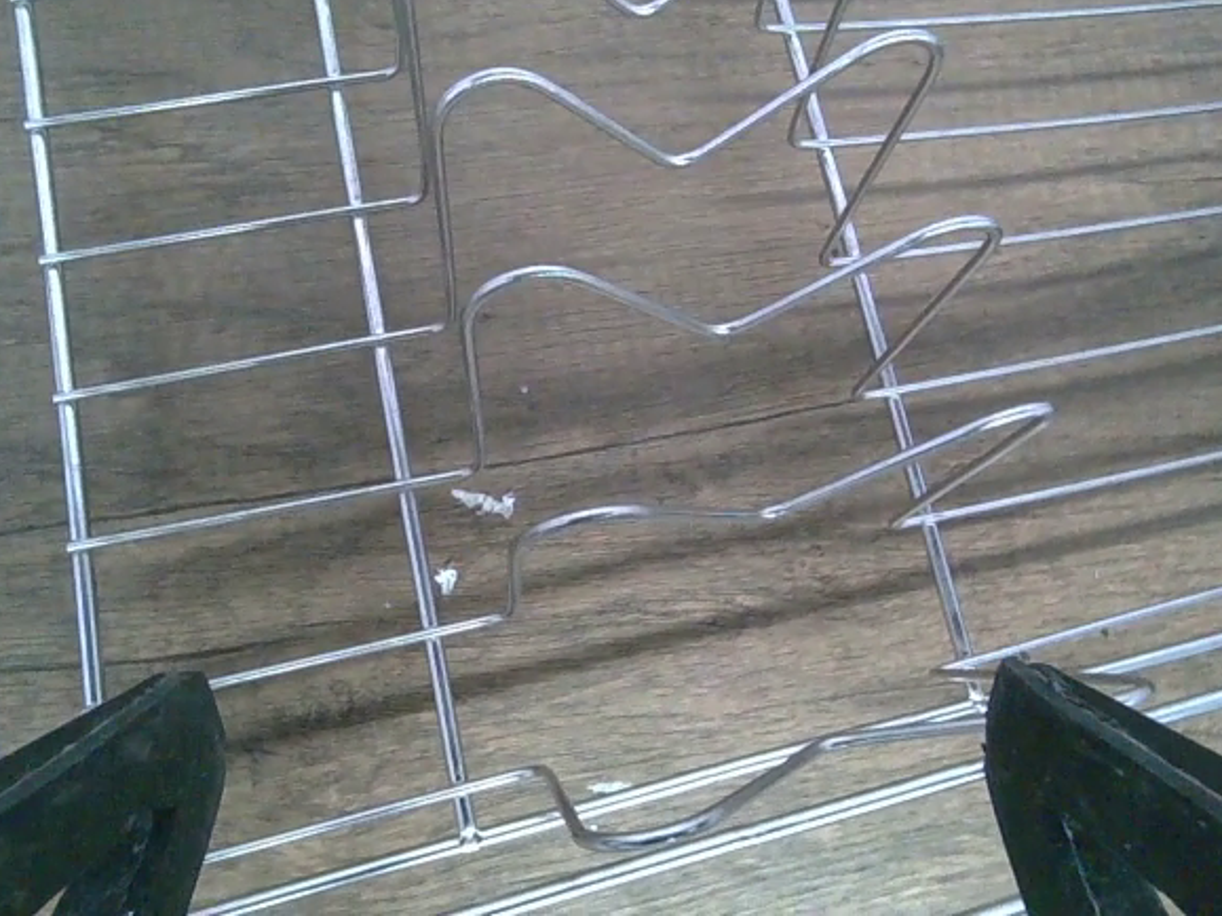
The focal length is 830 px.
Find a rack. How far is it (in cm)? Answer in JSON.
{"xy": [760, 773], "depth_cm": 19.2}
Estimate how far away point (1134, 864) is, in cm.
6.9
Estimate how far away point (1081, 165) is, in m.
0.238
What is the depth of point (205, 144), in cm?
20.2
